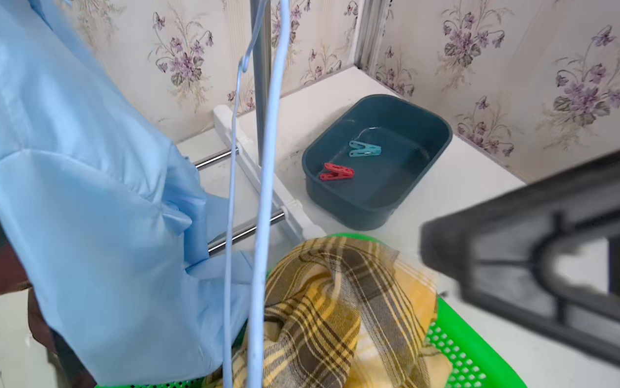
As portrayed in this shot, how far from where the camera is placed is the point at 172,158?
255 mm

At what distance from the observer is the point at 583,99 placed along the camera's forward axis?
59.4 cm

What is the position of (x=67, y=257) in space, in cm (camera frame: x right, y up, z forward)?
(-11.1, -2.7, 13.4)

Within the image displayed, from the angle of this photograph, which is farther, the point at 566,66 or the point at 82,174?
the point at 566,66

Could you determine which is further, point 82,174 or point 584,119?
point 584,119

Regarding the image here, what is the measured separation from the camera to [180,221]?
290mm

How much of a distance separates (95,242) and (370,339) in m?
0.241

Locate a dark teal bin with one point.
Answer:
(375, 207)

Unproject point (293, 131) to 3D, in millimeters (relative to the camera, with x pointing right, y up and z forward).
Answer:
(-38, 114, 669)

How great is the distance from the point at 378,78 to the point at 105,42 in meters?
0.621

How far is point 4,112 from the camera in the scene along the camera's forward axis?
0.106m

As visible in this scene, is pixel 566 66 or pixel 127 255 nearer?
pixel 127 255

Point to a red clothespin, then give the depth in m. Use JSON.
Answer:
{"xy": [336, 172], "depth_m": 0.581}

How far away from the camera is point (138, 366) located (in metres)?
0.207

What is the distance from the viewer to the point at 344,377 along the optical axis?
28.1 centimetres

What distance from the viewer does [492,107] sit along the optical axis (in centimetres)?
70.1

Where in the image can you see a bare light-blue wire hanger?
(266,188)

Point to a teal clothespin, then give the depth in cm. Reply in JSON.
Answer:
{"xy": [364, 149], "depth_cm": 63.1}

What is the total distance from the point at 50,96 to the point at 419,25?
2.462ft

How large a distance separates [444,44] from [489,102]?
136 millimetres

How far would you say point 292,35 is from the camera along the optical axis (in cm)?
71.3
